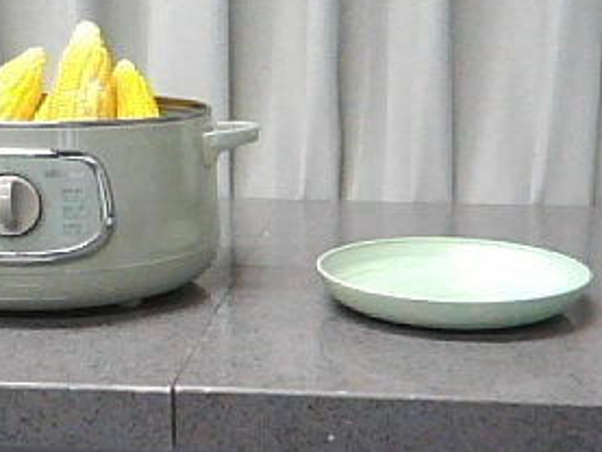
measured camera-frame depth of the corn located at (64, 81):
81.8 centimeters
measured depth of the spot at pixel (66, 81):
81.8 centimeters
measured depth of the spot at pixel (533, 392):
61.1 centimeters
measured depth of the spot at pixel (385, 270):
84.7 centimeters
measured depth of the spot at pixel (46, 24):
123.1 centimeters
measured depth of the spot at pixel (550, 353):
68.1 centimeters
